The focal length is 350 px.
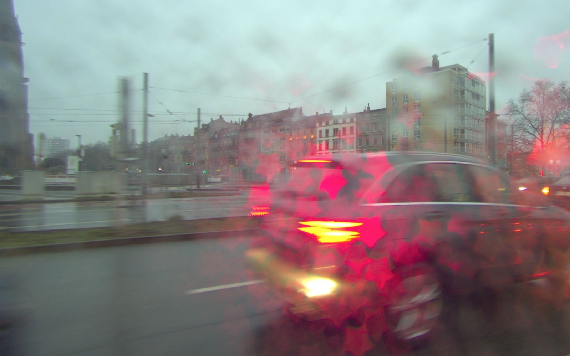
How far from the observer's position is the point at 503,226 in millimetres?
3439

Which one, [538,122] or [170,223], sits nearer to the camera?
[170,223]

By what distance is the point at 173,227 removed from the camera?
26.1ft

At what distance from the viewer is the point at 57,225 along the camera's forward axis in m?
8.73

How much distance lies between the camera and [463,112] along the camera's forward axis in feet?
238

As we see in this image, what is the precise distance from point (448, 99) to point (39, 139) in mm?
70203

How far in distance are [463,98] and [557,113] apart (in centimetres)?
6245

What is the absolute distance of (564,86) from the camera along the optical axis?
53.1 ft

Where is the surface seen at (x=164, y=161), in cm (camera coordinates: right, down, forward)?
(-1054, -145, 3189)

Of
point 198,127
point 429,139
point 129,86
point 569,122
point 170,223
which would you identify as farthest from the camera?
point 429,139

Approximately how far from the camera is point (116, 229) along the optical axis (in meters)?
7.60

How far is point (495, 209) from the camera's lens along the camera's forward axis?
3413 millimetres

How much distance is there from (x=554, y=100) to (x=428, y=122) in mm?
60365

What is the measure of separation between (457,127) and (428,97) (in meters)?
8.91

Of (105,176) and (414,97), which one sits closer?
(105,176)

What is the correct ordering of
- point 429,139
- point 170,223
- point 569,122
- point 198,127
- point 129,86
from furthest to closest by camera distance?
point 429,139 → point 198,127 → point 569,122 → point 170,223 → point 129,86

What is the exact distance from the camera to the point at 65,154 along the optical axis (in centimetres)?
5208

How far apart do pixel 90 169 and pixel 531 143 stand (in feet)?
74.5

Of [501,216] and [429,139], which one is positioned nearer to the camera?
[501,216]

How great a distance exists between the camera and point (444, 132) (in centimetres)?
7108

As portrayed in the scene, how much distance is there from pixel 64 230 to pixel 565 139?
68.1ft

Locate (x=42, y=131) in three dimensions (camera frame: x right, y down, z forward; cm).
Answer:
(-1421, -265, 2174)

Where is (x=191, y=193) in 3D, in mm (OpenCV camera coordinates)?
(-5154, 820, 20036)
